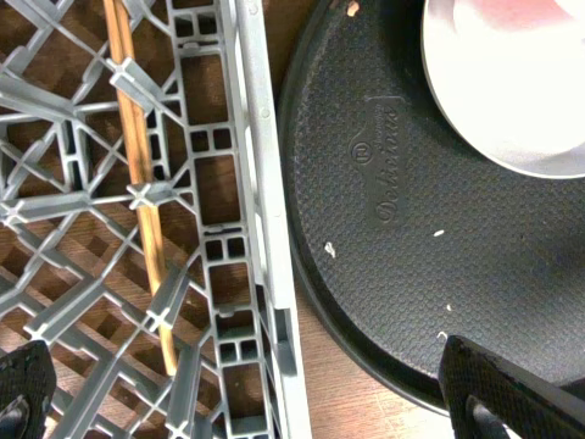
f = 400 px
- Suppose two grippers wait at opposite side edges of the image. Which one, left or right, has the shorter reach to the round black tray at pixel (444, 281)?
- right
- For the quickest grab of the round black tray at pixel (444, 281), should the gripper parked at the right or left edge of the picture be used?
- right
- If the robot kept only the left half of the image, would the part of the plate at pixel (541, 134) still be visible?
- no
